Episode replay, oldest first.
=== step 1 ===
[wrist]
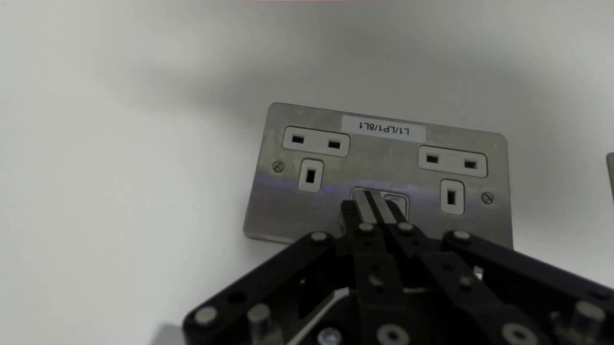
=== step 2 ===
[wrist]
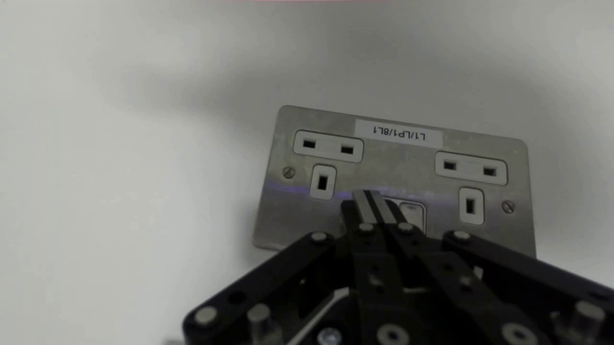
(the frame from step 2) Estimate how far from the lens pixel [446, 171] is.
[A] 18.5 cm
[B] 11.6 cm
[A] 18.5 cm
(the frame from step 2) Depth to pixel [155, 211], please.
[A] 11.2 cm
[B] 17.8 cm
[B] 17.8 cm
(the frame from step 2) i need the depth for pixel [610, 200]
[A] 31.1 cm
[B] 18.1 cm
[B] 18.1 cm
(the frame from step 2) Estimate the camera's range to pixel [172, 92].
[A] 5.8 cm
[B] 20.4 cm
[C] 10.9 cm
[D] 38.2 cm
[B] 20.4 cm
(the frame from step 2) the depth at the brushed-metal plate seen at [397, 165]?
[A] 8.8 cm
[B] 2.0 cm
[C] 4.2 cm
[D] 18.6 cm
[D] 18.6 cm
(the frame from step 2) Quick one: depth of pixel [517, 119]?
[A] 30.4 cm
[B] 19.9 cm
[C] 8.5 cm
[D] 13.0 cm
[B] 19.9 cm
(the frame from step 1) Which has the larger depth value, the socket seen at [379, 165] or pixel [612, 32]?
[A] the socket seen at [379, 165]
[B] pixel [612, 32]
[B] pixel [612, 32]
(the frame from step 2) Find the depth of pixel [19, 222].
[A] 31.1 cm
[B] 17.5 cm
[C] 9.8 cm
[B] 17.5 cm
